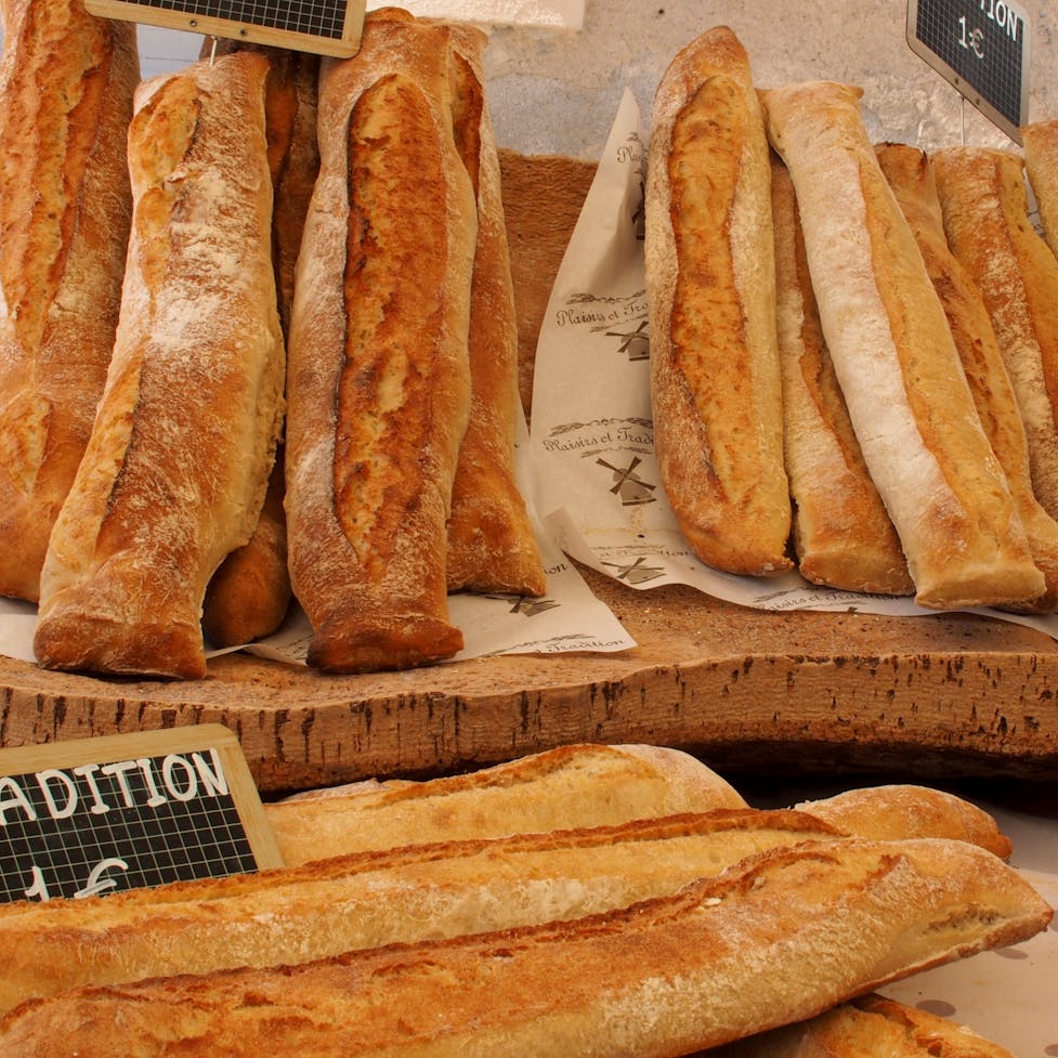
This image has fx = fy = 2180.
1. Say which is nearer to the lens: the crusty baguette at (178, 387) or the golden brown baguette at (580, 966). Return JSON.
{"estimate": "golden brown baguette"}
2. The crusty baguette at (178, 387) — how wide is it in reality? Give it in centimeters. Return JSON.
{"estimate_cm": 11}
3. Q: distance between the crusty baguette at (178, 387) and the golden brown baguette at (580, 966)? Give it in centimeters. Return JSON.
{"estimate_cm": 63}
